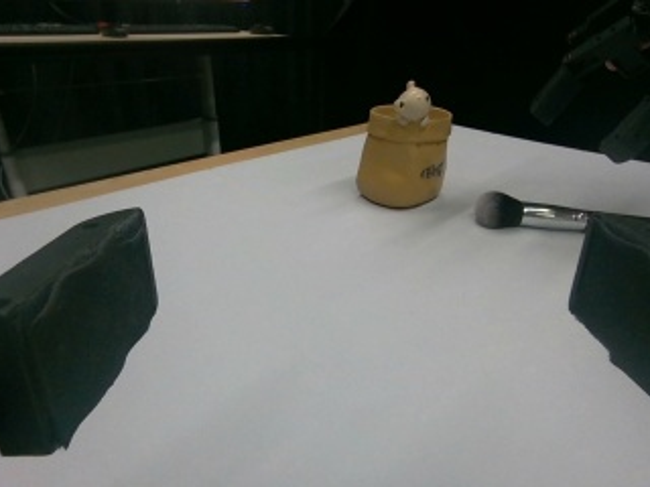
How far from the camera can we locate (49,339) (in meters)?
0.065

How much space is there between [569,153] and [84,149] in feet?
5.277

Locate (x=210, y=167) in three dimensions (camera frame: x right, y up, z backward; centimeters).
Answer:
(-13.4, 8.9, -51.9)

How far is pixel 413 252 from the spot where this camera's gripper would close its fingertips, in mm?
225

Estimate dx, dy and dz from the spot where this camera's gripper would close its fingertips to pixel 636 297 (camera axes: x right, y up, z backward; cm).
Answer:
(4.1, -0.7, 3.8)

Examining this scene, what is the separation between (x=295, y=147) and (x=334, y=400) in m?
0.455

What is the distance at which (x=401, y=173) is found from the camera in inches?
15.06

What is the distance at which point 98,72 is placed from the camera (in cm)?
168.6

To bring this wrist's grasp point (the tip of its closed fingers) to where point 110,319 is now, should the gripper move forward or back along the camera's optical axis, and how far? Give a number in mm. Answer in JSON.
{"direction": "back", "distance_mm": 31}

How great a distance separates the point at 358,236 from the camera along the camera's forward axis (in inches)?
13.86

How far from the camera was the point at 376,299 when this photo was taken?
275mm

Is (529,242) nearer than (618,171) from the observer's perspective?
Yes

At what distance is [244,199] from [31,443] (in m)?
0.363

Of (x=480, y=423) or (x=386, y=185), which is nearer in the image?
(x=480, y=423)

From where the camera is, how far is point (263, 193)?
0.436 metres

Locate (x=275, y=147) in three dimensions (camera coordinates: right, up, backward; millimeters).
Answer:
(-68, 132, -605)

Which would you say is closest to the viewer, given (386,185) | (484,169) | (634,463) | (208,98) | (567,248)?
(634,463)

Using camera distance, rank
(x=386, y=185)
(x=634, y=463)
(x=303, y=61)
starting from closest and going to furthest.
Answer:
(x=634, y=463) → (x=386, y=185) → (x=303, y=61)

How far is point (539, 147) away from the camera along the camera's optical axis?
62.1 cm

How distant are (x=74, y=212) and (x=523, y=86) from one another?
0.713m

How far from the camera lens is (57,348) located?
0.067m

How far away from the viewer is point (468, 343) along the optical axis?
23.7 cm

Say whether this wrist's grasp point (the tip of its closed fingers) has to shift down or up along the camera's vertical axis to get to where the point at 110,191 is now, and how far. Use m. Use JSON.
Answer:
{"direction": "up", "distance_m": 0.053}

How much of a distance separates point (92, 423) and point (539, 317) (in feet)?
0.785

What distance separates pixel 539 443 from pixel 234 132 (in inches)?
80.80

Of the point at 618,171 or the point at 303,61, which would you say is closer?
the point at 618,171

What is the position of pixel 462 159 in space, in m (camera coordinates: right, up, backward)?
(0.174, 0.107, -0.555)
